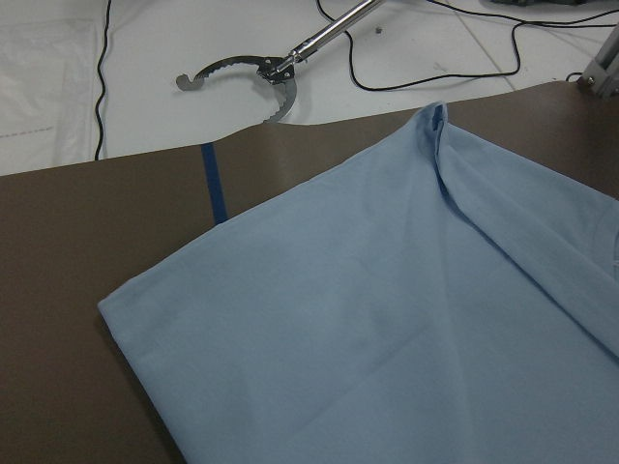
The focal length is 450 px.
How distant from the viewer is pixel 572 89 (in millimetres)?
436

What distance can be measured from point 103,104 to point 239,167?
288 mm

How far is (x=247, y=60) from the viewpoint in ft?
1.925

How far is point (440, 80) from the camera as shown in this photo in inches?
23.78

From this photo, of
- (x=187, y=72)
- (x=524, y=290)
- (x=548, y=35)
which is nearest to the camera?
(x=524, y=290)

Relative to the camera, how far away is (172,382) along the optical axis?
0.274 metres

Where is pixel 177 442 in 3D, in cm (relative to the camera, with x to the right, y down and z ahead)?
(-7.5, 11.8, 25.6)

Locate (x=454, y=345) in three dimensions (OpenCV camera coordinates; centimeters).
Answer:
(9.4, 7.2, 29.2)

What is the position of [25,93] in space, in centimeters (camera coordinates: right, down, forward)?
(-35.4, -17.6, 55.8)

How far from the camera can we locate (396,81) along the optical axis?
1.966 feet

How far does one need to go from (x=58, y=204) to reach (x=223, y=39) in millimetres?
393

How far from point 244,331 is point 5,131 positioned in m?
0.427

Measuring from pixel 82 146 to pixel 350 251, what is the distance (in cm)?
36.1

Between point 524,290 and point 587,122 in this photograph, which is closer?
point 524,290

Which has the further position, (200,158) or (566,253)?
(200,158)

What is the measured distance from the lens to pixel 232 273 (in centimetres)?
31.5

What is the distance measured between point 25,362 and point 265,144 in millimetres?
233

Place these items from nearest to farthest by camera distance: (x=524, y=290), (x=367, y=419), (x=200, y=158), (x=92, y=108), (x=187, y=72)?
(x=367, y=419) → (x=524, y=290) → (x=200, y=158) → (x=92, y=108) → (x=187, y=72)

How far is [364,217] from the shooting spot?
346mm

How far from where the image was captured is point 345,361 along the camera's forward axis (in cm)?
28.6

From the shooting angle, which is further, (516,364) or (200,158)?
(200,158)

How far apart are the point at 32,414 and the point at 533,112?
1.503ft

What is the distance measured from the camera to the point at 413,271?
324mm
